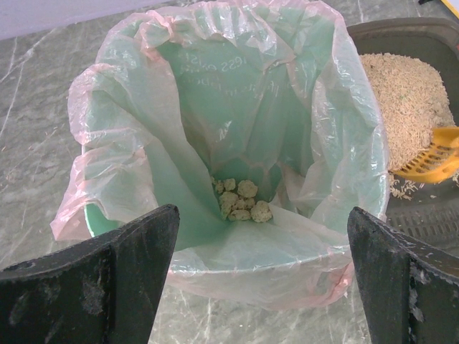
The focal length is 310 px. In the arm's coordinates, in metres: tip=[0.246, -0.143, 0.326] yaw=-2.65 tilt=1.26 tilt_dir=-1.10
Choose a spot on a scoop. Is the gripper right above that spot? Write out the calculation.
Scoop: pixel (455, 150)
Going straight down, the gripper lands at: (257, 241)
Error right in the image ≈ 0.251 m
Error up in the image ≈ 0.136 m
Image right, in the arm's axes = (cos(yaw), sin(yaw)) = (cos(-2.65), sin(-2.65)) = (-0.882, -0.472)
Image up, in the arm's axes = (-sin(yaw), cos(yaw)) = (0.472, -0.882)
Move = error right * image right + error up * image up = 0.251 * (-0.882, -0.472) + 0.136 * (0.472, -0.882) = (-0.157, -0.238) m
New position = tip + move = (0.246, -0.143) + (-0.157, -0.238) = (0.089, -0.381) m
Length of the move = sqrt((-0.157)^2 + (-0.238)^2) = 0.285 m
Lined up (within 0.02 m)? 0.285 >= 0.02, so no
